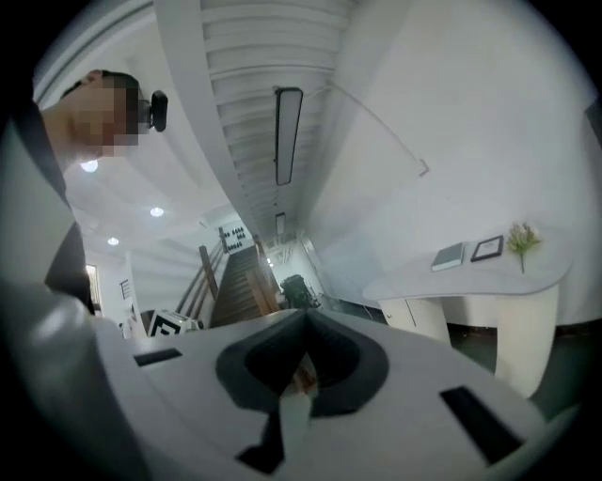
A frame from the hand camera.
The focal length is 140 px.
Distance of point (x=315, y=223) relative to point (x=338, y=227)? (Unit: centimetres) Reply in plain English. approx 84 cm
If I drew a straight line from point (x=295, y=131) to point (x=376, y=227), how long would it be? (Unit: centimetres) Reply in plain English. It comes to 126 cm.
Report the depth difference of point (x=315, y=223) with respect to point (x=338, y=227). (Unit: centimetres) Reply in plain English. Just about 77 cm.
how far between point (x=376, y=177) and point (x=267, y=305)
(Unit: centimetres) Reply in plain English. Approximately 150 cm.
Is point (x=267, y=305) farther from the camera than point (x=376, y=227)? Nope.
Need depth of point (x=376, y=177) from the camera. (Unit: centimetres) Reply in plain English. The camera is 113 cm from point (x=376, y=177).
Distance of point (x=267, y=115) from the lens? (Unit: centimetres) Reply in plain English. Its depth is about 117 cm.
